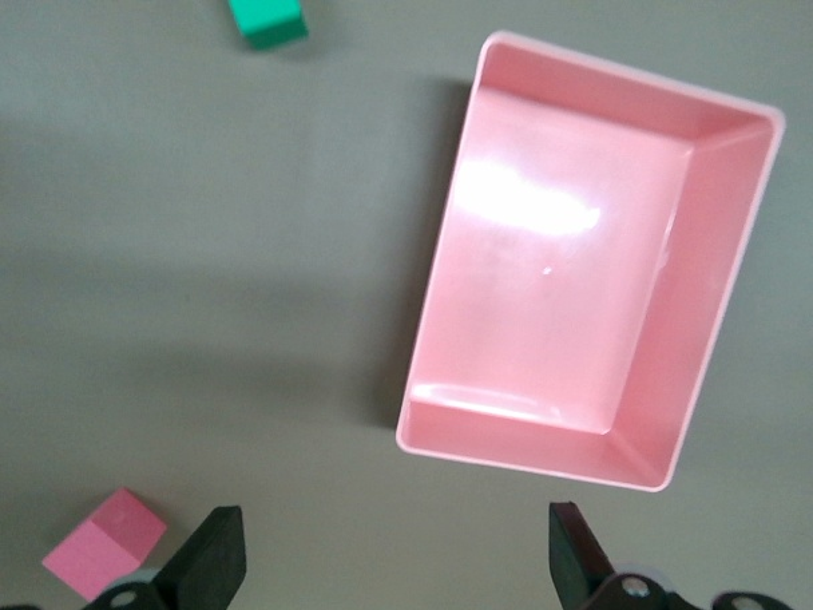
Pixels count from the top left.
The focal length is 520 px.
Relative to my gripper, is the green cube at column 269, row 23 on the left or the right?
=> Left.
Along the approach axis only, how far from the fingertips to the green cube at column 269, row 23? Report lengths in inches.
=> Approximately 10.4 inches.
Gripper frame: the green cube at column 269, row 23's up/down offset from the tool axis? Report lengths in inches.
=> 10.3 inches up.
